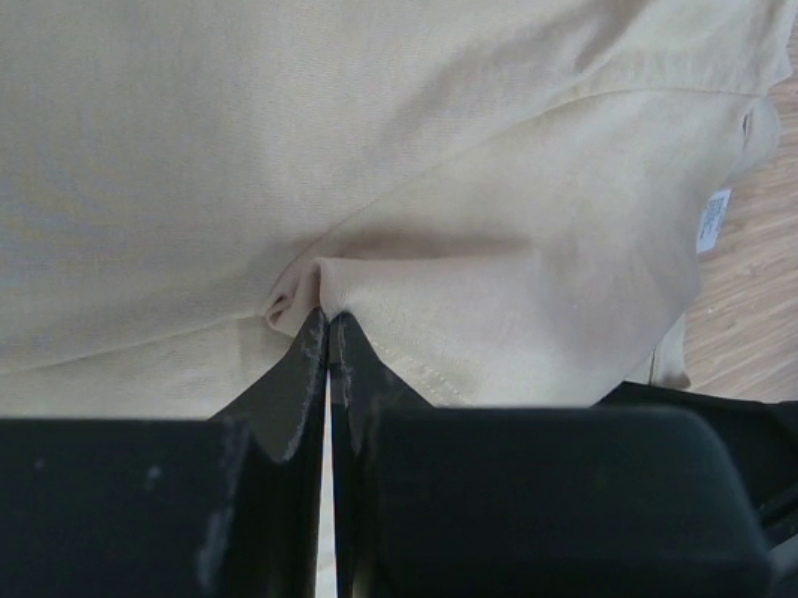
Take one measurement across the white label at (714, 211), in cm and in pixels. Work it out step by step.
True size ≈ 3.0 cm
Endpoints: (702, 251), (722, 190)
Size in pixels = √((722 - 702)² + (251 - 190)²) = 64 px
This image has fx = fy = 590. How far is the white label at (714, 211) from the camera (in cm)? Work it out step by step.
Depth = focal length · true size / size in pixels = 590 · 3.0 / 64 = 27.7 cm
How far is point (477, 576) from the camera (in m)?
0.03
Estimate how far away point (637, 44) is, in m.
0.20
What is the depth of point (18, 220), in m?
0.13
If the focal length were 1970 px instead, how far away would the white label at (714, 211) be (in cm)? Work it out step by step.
Depth = focal length · true size / size in pixels = 1970 · 3.0 / 64 = 92.3 cm
